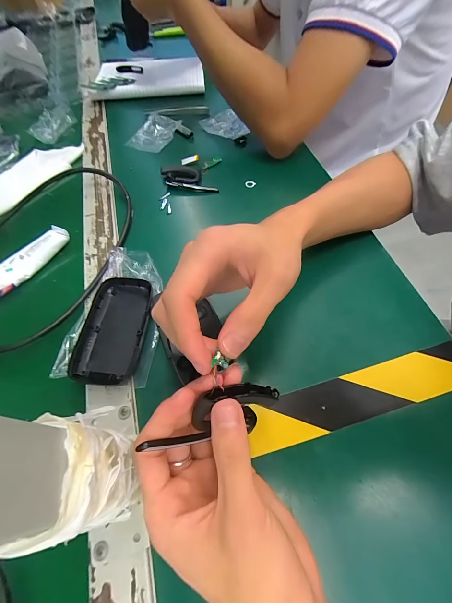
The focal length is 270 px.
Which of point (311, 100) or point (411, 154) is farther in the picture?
point (311, 100)

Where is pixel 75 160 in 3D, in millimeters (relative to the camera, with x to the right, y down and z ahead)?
(-235, -220, 423)

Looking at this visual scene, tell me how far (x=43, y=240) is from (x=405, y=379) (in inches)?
16.18

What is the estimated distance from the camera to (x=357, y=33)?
1.012ft

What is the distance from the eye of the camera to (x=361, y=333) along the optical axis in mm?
266

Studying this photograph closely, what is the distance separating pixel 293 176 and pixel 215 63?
174mm

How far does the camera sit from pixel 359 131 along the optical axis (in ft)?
1.592

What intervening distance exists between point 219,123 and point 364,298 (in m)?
0.376

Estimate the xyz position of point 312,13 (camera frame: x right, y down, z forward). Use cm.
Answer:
(10.0, -33.5, 31.7)

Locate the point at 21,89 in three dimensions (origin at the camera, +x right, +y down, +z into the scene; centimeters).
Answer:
(-41.3, -42.9, 55.0)

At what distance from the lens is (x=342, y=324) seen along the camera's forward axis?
27.0 centimetres

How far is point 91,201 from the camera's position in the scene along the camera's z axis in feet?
1.223

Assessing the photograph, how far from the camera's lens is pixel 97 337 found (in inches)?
10.56

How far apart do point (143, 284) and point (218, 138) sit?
28.9 cm

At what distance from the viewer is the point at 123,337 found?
0.268 meters

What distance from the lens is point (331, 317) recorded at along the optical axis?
272 millimetres

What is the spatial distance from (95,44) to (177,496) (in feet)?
3.129

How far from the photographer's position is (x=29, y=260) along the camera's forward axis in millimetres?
315

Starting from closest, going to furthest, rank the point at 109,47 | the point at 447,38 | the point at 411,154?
the point at 411,154
the point at 447,38
the point at 109,47

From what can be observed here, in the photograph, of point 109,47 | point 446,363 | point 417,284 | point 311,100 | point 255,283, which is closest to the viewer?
point 255,283

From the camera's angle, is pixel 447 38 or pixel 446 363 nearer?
pixel 446 363
